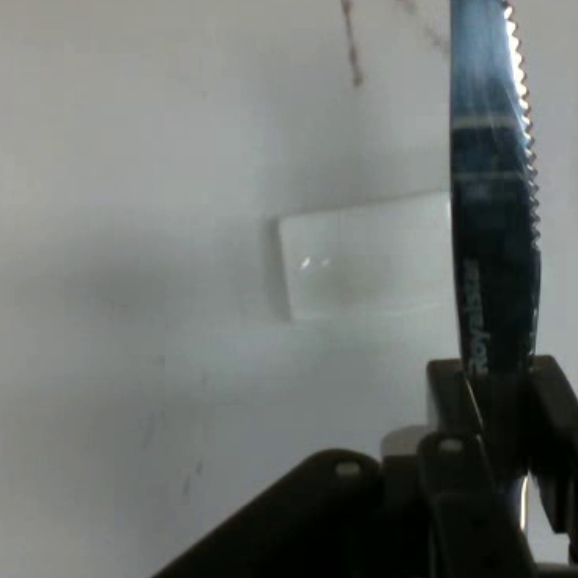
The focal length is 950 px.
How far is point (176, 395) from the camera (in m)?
0.295
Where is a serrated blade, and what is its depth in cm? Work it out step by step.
Location: (495, 256)
Endpoints: (452, 158), (533, 154)
Size in the image = √((533 - 452)² + (158 - 154)²) = 81 px
Real size ≈ 1.4 cm
Distance from the camera = focal length × real size / size in the image = 950 × 1.4 / 81 = 16.4 cm
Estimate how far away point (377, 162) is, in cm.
28.1
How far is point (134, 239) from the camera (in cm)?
29.4
